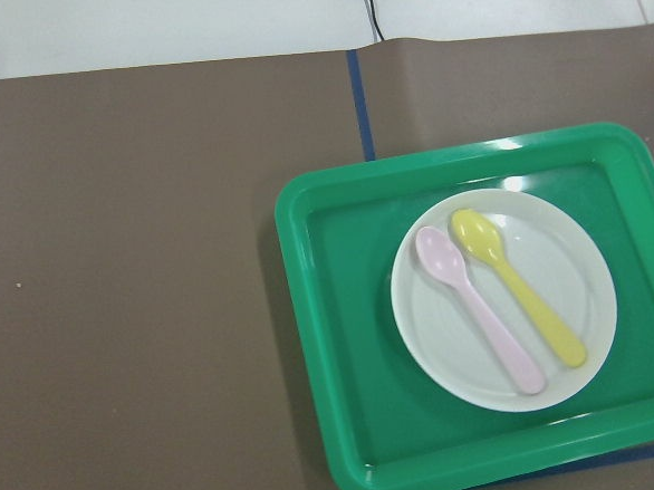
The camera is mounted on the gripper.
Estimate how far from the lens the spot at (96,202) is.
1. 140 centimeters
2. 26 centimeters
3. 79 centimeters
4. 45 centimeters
4

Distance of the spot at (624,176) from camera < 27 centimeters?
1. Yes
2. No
2

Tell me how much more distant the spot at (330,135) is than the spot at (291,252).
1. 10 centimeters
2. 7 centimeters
2

